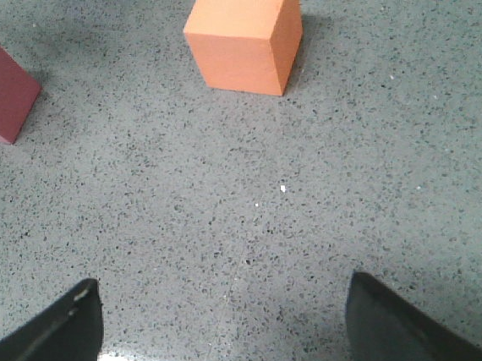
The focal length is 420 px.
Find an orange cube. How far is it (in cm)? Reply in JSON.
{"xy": [243, 41], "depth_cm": 26.8}
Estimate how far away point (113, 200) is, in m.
0.311
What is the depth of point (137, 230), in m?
0.297
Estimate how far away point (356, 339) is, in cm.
10.9
